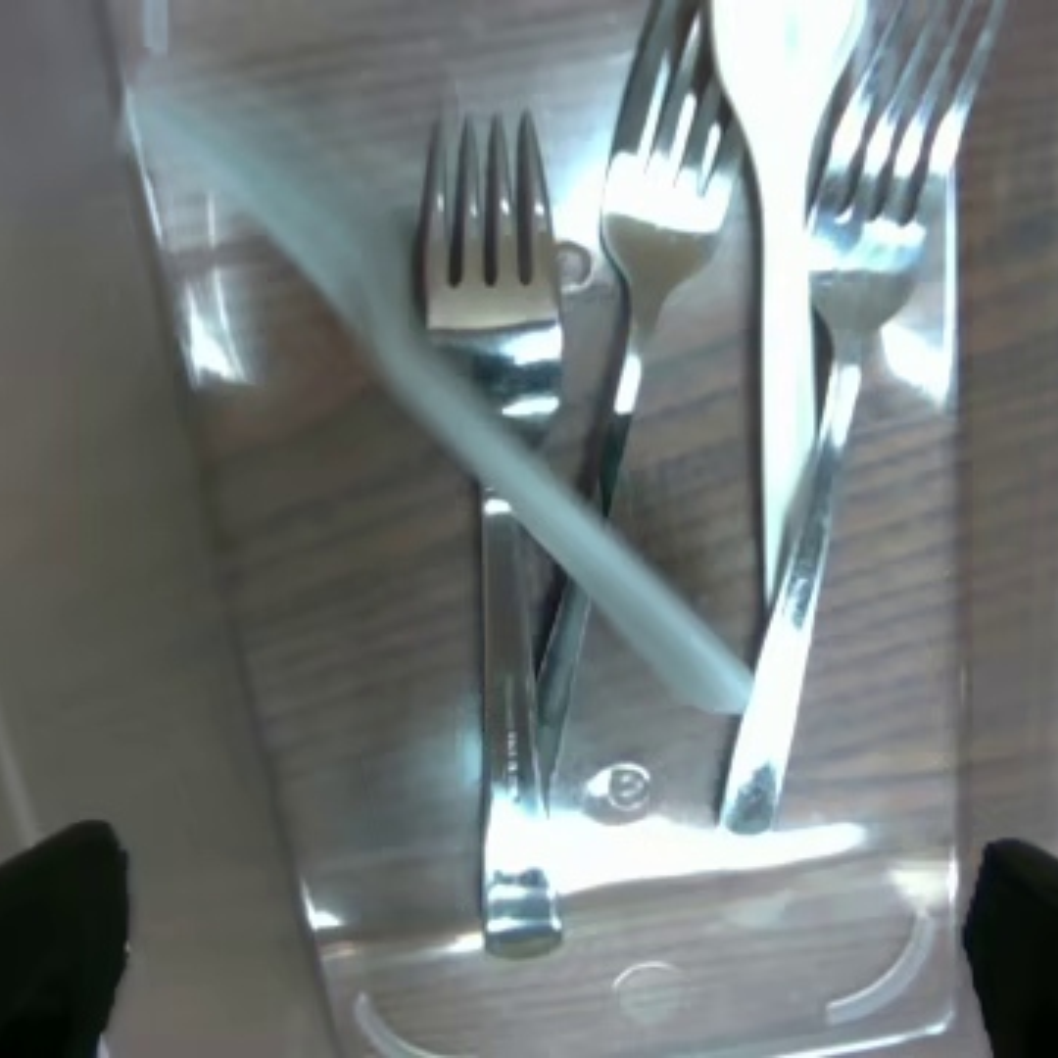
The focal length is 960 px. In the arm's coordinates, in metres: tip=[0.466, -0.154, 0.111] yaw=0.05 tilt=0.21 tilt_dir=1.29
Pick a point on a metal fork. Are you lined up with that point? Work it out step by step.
Metal fork: pixel (880, 204)
Spot straight below the gripper: (512, 551)
Offset right in the image ≈ 0.075 m
Offset up in the image ≈ 0.073 m
Image right, in the arm's axes = (cos(yaw), sin(yaw)) = (cos(0.05), sin(0.05)) = (0.999, 0.050)
Image up, in the arm's axes = (-sin(yaw), cos(yaw)) = (-0.050, 0.999)
Move = offset right × image right + offset up × image up = 0.075 × (0.999, 0.050) + 0.073 × (-0.050, 0.999) = (0.071, 0.077) m
New position = tip + move = (0.466, -0.154) + (0.071, 0.077) = (0.537, -0.077) m
Distance to move = √(0.071² + 0.077²) = 0.105 m
Lined up (within 0.02 m)? 0.105 ≥ 0.02, so no
